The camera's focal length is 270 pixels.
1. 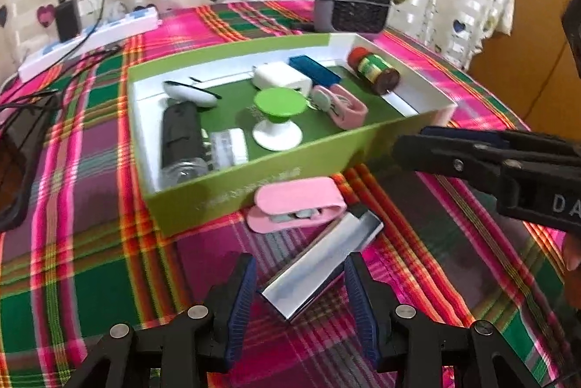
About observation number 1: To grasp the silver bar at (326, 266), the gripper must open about 1.9 cm.
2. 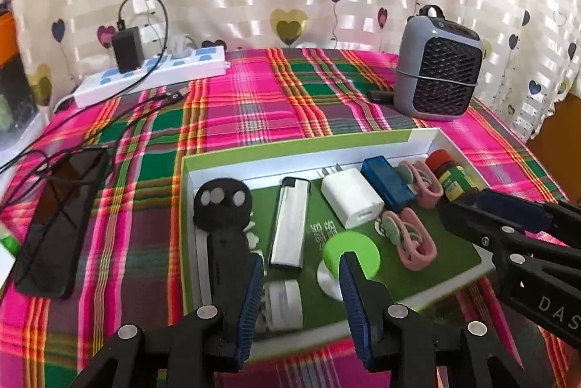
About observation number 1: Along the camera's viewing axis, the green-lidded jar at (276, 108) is 15.7 cm out.
